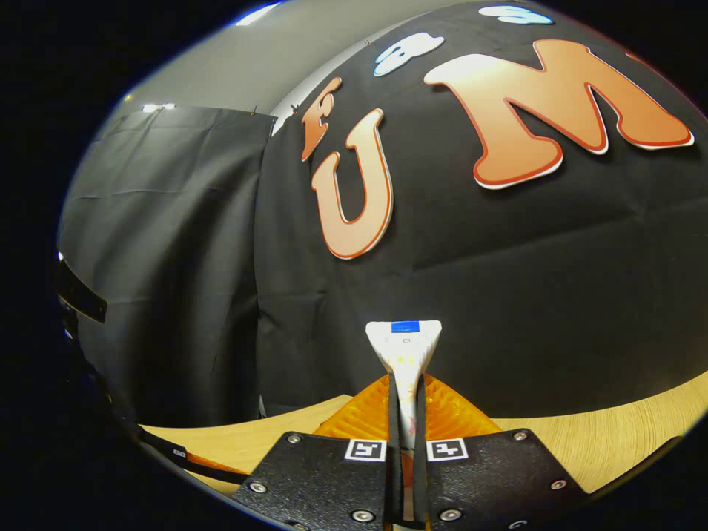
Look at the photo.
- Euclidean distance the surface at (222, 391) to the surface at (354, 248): 661 millimeters.
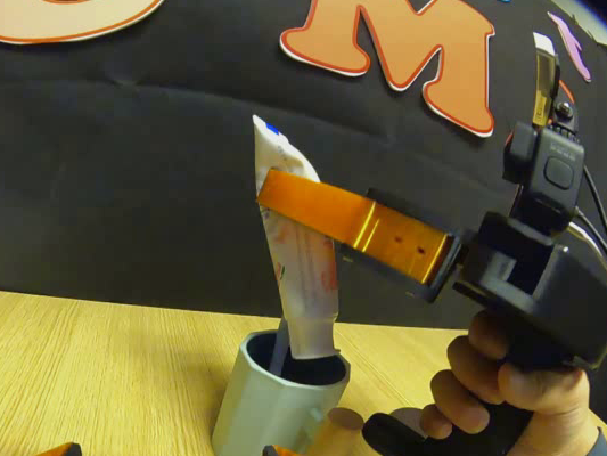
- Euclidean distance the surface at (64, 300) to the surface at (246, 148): 341 millimeters.
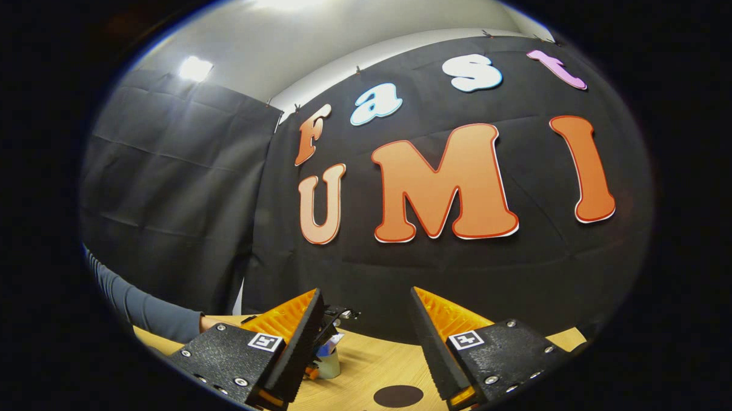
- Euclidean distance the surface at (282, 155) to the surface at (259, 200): 300 millimeters.
